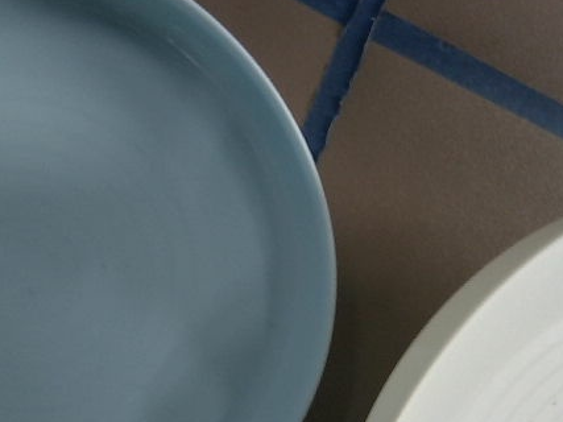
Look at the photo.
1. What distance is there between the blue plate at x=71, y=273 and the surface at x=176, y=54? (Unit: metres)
approx. 0.072 m
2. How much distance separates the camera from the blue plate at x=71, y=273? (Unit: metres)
approx. 0.188 m
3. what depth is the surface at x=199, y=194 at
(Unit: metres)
approx. 0.189 m
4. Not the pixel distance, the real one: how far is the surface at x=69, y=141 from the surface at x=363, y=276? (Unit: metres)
approx. 0.100 m
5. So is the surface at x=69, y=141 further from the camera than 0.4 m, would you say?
no
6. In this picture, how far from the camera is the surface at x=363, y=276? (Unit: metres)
approx. 0.204 m
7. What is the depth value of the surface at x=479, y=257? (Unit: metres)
approx. 0.209 m
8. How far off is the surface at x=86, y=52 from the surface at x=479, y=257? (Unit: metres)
approx. 0.140 m
